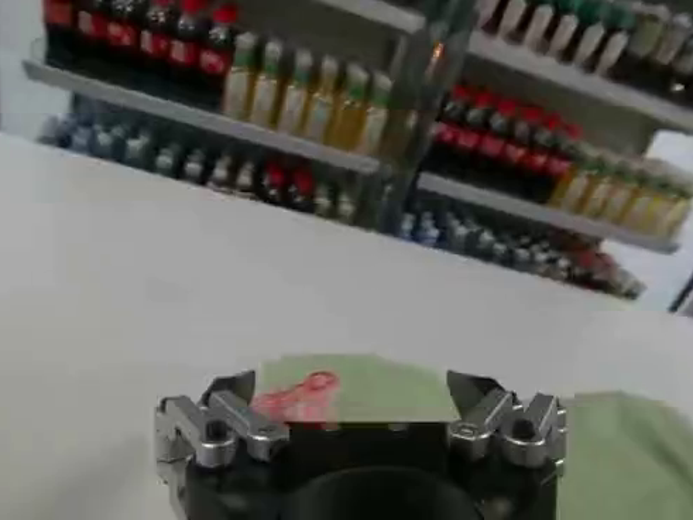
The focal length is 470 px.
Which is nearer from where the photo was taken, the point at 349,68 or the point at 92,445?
the point at 92,445

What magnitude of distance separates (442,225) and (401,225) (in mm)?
193

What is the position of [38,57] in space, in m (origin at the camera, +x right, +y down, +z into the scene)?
(-0.735, -0.484, 1.080)

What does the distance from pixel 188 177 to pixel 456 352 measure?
1.020 m

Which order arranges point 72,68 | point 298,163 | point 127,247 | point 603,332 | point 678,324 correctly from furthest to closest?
point 298,163, point 72,68, point 678,324, point 603,332, point 127,247

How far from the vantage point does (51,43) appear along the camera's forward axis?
107.0 centimetres

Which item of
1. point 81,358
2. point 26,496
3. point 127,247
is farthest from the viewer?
point 127,247

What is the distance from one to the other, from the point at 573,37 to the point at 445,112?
1.265 feet

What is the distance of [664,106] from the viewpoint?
129.0 cm

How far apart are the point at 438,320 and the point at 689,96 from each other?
4.560ft

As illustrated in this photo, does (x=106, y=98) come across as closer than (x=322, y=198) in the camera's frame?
Yes

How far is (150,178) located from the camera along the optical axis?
1.640 feet

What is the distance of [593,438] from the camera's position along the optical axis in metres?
0.344

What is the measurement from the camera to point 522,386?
37.8 cm

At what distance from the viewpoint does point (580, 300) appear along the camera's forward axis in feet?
1.971

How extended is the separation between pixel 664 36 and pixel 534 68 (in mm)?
358

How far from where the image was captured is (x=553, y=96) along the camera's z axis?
155.5cm

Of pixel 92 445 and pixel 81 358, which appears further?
pixel 81 358

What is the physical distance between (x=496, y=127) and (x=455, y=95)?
0.152 m

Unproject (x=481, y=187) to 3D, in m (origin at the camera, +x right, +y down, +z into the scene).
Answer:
(0.378, -0.203, 1.323)

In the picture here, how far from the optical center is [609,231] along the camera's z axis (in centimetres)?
141.3

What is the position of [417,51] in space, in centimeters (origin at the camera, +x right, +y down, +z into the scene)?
(17.1, -50.7, 114.6)

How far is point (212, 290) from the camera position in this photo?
14.15 inches
